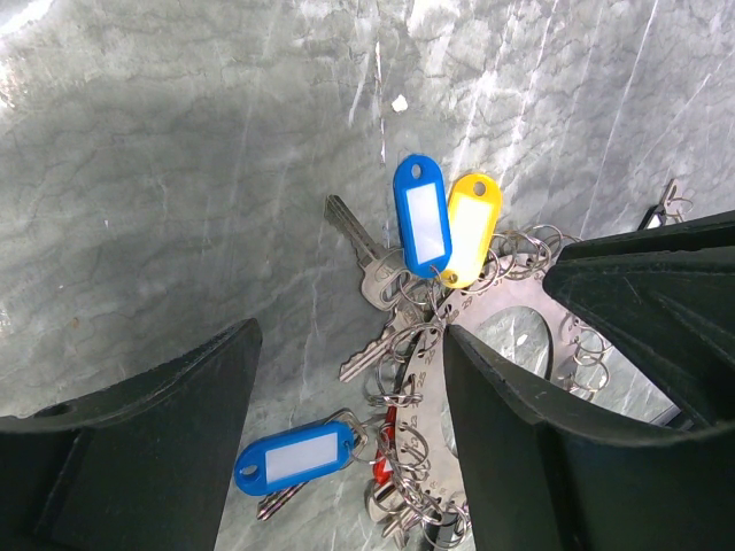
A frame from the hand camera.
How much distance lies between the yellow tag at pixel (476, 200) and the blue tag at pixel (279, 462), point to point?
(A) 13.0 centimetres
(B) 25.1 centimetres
A
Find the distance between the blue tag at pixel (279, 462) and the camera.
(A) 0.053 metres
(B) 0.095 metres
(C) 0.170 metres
C
